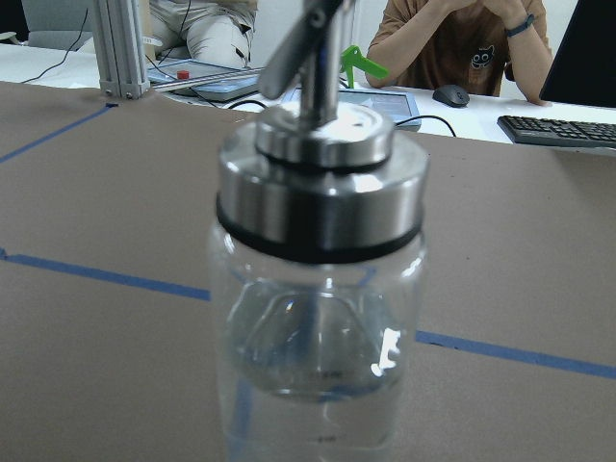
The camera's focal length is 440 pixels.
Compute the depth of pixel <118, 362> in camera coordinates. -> 10.0 in
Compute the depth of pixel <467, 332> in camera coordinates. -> 11.5 in
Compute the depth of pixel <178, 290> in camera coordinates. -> 12.2 in
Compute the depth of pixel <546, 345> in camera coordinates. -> 11.3 in
